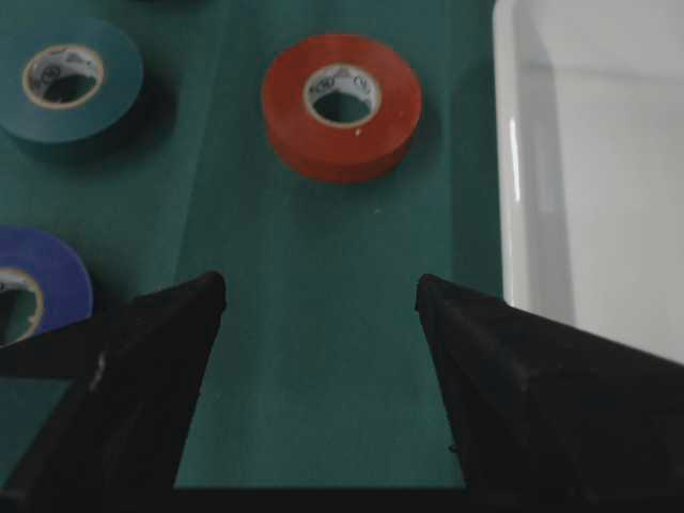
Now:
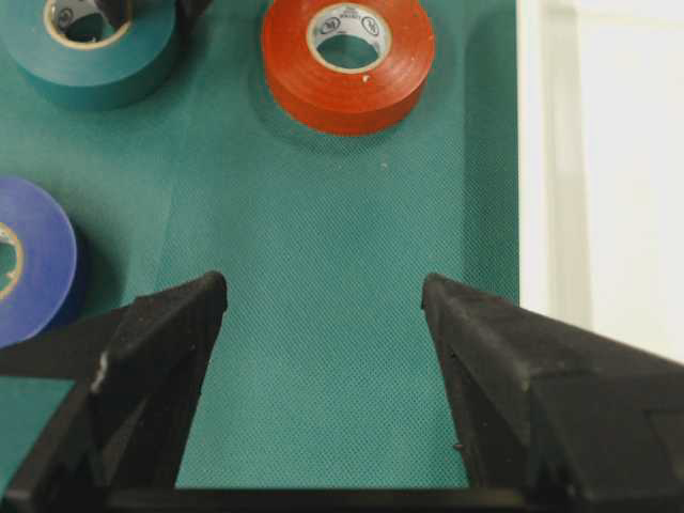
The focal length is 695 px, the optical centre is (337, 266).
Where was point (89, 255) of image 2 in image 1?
[103, 300]
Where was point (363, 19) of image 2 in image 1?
[356, 79]
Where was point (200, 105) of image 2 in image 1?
[205, 159]
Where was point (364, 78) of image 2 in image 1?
[357, 132]
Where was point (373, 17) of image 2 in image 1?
[364, 76]
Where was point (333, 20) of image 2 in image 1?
[328, 80]
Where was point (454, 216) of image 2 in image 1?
[444, 257]
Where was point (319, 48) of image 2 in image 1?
[314, 105]
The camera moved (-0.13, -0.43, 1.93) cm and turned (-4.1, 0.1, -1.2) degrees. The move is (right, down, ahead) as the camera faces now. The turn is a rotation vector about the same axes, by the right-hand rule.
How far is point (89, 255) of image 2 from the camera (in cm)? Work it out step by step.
Match in image 1: (103, 300)
Lens distortion: small
Corrected for the turn = (103, 300) rotated by (4.1, -0.1, 1.2) degrees = (102, 245)
Shift in x = 102 − 89 = 13 px
Pixels from centre = 102 − 337 = -235 px
Depth = (focal length × move right − pixels from centre × move ahead) ÷ shift = (695 × (-0.13) − (-235) × 1.93) ÷ 13 = (-90.35 − (-453.55)) ÷ 13 = 363.2 ÷ 13 = 27.9 cm
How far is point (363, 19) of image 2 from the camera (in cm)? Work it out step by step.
Match in image 1: (356, 79)
Lens distortion: small
Corrected for the turn = (356, 79) rotated by (4.1, -0.1, 1.2) degrees = (360, 25)
Shift in y = 25 − 19 = 6 px, too small to triangulate
Depth ≈ 30.6 cm
